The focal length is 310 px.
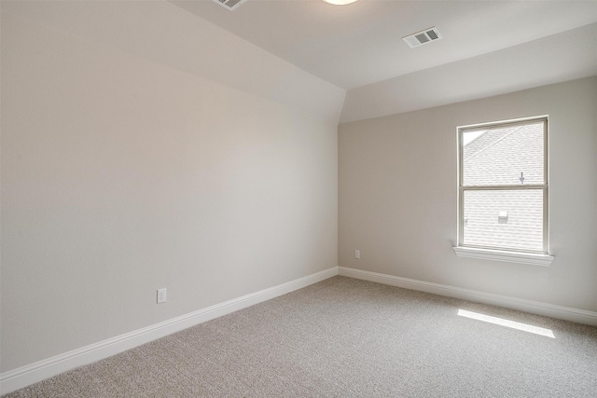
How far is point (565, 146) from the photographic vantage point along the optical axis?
311cm

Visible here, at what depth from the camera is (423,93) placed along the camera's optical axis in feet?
12.5

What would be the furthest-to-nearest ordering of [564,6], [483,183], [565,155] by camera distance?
[483,183], [565,155], [564,6]

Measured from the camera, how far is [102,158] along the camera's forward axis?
2375mm

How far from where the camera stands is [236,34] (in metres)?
2.77

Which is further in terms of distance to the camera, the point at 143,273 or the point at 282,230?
the point at 282,230

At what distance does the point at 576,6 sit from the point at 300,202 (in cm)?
318

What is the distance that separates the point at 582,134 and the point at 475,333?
86.6 inches

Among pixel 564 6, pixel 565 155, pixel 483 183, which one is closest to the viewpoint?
pixel 564 6

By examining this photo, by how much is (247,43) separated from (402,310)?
10.5 feet

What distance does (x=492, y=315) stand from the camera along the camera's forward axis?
3.24 meters

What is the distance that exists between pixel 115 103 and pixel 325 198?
9.82ft

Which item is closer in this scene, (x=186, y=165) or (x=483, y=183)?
(x=186, y=165)

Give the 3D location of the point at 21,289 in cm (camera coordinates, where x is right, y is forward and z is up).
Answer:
(-181, 202, -59)

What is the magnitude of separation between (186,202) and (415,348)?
2.38m

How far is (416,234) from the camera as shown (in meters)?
4.12

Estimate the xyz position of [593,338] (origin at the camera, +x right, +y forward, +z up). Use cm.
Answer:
(260, 272, -123)

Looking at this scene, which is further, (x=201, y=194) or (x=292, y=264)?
(x=292, y=264)

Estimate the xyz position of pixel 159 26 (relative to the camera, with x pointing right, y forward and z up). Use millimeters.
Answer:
(-1095, 2426, 1355)

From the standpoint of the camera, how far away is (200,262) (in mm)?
3045

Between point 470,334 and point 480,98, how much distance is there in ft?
8.52

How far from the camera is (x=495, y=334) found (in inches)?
110

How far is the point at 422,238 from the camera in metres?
4.08
